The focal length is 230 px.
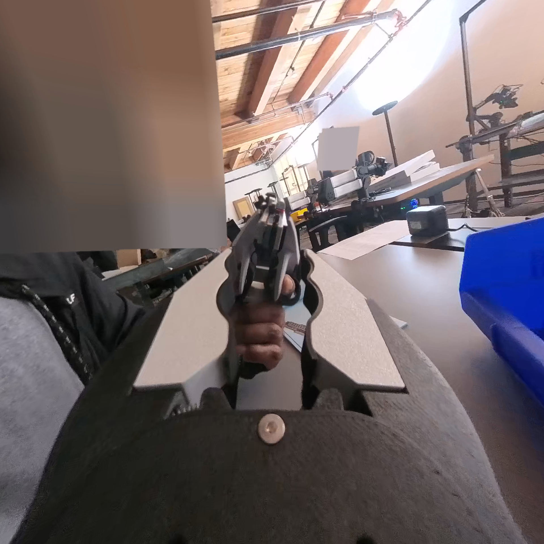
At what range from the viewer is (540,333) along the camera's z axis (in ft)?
0.668

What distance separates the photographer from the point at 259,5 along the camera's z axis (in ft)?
9.818

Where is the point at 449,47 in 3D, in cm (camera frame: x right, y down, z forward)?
(234.0, -295.2, 300.4)

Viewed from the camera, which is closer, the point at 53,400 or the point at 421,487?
the point at 421,487

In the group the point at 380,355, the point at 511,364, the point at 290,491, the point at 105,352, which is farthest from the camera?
the point at 105,352

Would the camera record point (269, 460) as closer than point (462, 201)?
Yes

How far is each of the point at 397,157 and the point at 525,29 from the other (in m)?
1.960

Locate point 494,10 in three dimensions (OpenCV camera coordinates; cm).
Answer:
(246.4, -290.0, 252.7)

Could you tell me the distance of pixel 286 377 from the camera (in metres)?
0.270

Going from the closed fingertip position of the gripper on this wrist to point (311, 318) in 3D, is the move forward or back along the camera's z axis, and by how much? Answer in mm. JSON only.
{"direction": "back", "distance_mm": 68}

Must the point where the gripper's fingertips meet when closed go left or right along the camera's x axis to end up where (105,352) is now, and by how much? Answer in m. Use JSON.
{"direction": "left", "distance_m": 0.219}

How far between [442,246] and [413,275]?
0.440ft

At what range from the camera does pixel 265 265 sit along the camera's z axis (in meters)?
0.219

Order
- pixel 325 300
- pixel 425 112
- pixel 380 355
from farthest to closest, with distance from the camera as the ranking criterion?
pixel 425 112
pixel 325 300
pixel 380 355

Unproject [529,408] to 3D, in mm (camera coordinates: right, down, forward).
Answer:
(179, 94, 158)

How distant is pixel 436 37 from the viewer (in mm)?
3085

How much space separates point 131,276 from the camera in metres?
1.783

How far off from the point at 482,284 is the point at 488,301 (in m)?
0.029

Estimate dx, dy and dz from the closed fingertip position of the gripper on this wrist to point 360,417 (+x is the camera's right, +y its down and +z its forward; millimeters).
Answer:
(22, 49, -100)

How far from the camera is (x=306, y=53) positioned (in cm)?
435.3

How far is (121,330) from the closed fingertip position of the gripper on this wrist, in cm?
32.0

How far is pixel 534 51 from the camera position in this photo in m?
2.391

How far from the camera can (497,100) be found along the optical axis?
233.0cm

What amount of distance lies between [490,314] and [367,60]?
5709 millimetres

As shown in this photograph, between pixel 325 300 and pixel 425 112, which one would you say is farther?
pixel 425 112

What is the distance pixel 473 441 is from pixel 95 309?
38.6 cm

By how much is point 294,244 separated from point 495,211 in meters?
1.789
